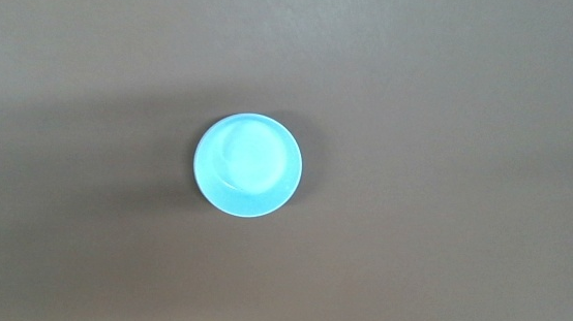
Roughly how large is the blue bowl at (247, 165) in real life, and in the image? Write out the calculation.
Actual size ~ 12.7 cm
Opposite edges: (192, 165), (302, 165)
Apparent size = 302 - 192 = 110 px
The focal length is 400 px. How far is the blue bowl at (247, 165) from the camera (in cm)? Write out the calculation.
Depth = focal length * actual size / apparent size = 400 * 12.7 / 110 = 46.2 cm
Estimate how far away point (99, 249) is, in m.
0.54
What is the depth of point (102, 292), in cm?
56.7
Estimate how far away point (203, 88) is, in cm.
46.8
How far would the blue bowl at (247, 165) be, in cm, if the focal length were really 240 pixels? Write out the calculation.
Depth = focal length * actual size / apparent size = 240 * 12.7 / 110 = 27.7 cm
